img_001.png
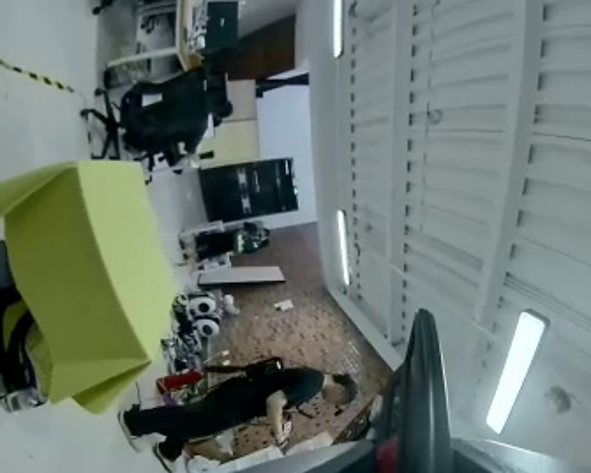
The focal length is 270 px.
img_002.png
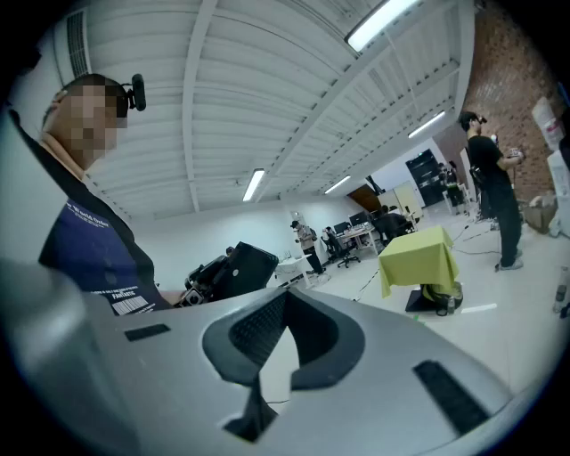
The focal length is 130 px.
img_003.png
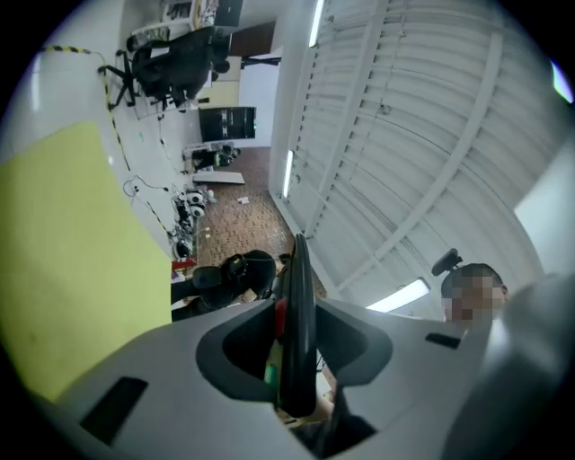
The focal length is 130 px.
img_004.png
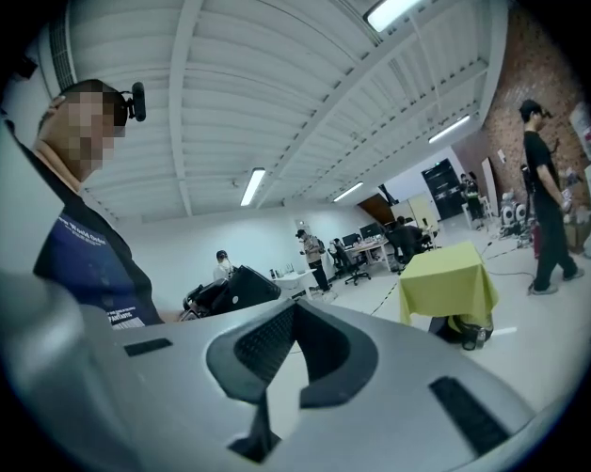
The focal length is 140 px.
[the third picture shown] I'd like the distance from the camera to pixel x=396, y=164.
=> 1.34 meters
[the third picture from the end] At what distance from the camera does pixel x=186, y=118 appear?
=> 1.06 meters
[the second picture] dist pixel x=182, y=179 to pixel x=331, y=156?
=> 3.55 meters
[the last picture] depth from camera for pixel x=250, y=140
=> 1.83 meters
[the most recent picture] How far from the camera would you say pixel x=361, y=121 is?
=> 1.95 meters
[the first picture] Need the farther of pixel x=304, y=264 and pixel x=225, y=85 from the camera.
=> pixel x=304, y=264
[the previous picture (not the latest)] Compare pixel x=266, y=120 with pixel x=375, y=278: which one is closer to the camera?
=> pixel x=375, y=278
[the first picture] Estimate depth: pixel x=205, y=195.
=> 9.68 meters
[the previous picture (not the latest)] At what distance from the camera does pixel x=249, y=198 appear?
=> 4.28 meters
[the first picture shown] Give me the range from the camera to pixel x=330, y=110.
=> 4.60 meters
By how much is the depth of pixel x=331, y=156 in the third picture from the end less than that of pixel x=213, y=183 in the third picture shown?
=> 1.17 meters
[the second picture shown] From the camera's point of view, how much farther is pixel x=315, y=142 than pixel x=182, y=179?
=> 0.44 meters
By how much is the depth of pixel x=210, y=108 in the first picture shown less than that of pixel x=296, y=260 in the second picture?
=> 0.75 meters
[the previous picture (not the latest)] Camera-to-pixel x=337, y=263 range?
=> 2.89 meters
